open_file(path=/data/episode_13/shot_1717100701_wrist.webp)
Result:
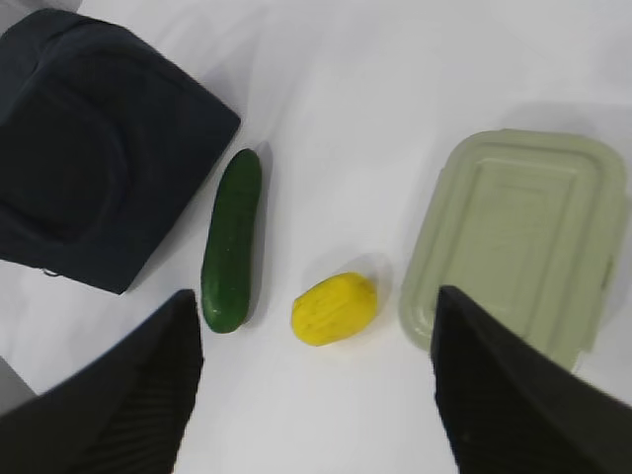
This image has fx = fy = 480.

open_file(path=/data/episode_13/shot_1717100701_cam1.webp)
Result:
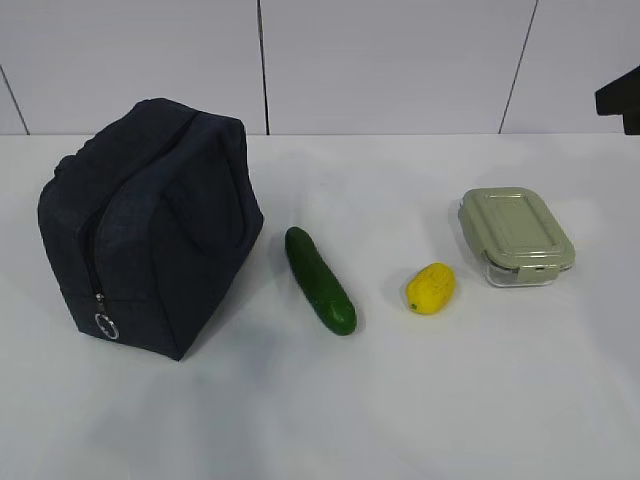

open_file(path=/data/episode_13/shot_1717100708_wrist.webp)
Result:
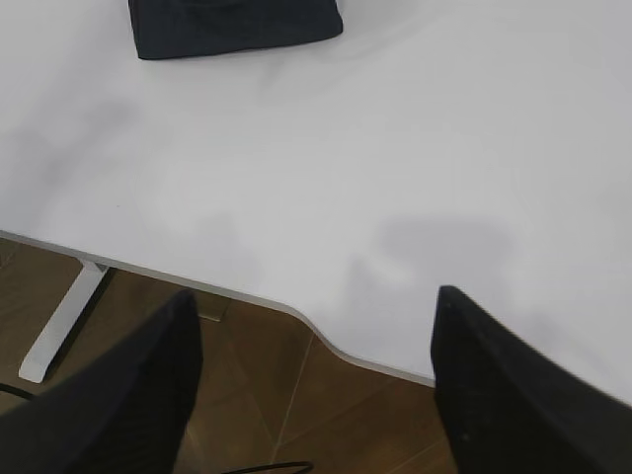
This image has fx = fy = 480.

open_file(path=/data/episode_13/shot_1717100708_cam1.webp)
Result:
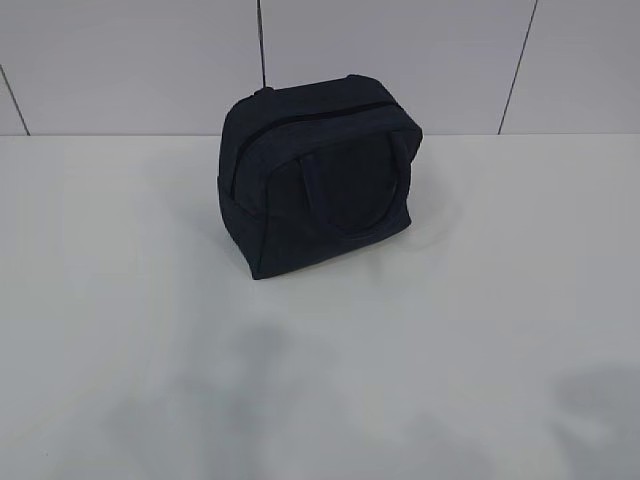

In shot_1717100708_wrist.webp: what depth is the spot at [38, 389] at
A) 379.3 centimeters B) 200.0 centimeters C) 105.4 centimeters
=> C
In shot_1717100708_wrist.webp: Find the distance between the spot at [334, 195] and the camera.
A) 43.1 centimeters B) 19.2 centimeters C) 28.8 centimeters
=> A
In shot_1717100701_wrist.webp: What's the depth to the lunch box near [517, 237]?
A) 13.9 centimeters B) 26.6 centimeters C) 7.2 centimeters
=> B
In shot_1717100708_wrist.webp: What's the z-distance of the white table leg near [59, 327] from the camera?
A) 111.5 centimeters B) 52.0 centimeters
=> A
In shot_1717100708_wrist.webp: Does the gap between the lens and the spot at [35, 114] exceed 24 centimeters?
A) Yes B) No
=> A
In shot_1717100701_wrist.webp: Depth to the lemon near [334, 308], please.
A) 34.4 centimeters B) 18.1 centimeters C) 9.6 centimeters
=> A
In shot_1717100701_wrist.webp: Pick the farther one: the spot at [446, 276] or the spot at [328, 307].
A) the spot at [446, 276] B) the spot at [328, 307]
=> B
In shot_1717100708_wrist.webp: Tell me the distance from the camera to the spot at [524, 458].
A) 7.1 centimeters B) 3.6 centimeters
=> A
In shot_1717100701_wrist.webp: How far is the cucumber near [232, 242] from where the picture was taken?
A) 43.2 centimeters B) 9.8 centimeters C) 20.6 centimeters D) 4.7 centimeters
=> A
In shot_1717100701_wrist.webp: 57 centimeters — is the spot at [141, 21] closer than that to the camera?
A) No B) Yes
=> A
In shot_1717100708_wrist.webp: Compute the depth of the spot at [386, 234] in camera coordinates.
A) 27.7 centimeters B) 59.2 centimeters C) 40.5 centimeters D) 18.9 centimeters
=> C
